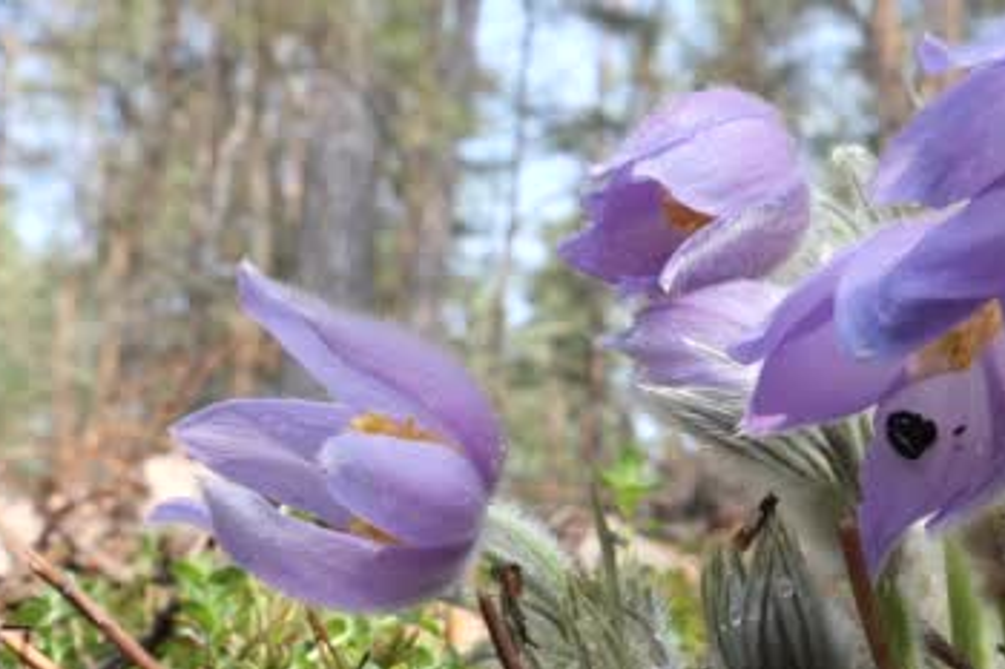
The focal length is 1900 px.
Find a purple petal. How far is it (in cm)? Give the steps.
Pixel: (325, 555)
Endpoints: (211, 524), (452, 587)
Span in pixels = sqrt((452 - 211)**2 + (587 - 524)**2) = 249 px
True span ~ 3.7 cm
Depth = focal length * true span / span in pixels = 1900 * 3.7 / 249 = 28.2 cm
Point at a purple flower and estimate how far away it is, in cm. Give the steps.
Pixel: (346, 463)
Endpoints: (236, 277), (460, 572)
Span in pixels = sqrt((460 - 236)**2 + (572 - 277)**2) = 370 px
True span ~ 5.6 cm
Depth = focal length * true span / span in pixels = 1900 * 5.6 / 370 = 28.8 cm
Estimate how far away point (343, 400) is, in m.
0.296
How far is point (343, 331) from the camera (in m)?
0.285
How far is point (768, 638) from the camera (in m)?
0.299
